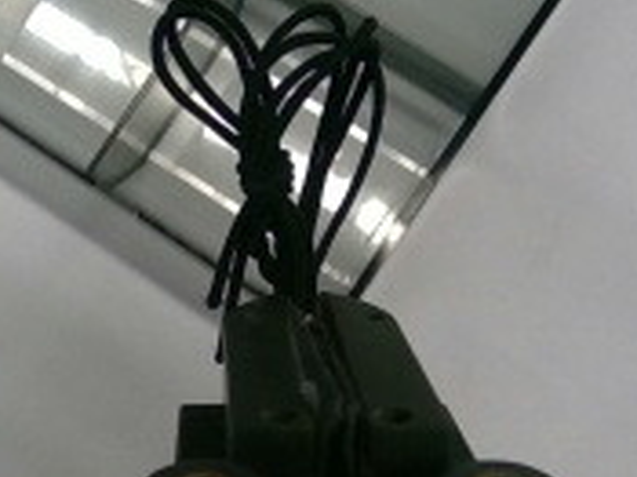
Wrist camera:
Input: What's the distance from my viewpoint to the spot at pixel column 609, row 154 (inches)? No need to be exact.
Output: Approx. 8 inches.
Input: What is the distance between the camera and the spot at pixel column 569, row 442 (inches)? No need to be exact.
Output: Approx. 7 inches.
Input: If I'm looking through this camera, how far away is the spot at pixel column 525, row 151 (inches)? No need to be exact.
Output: Approx. 8 inches.
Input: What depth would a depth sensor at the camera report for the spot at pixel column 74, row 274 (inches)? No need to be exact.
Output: Approx. 7 inches.
